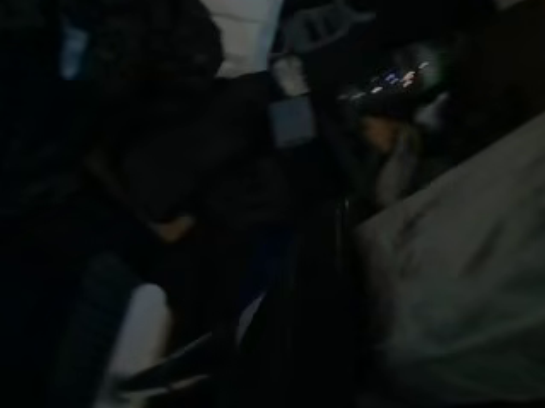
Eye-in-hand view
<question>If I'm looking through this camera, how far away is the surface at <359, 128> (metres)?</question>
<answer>0.746 meters from the camera.</answer>
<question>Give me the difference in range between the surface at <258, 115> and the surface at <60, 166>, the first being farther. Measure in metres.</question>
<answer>About 0.105 meters.</answer>
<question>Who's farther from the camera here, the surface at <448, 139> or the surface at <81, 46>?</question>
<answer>The more distant is the surface at <448, 139>.</answer>
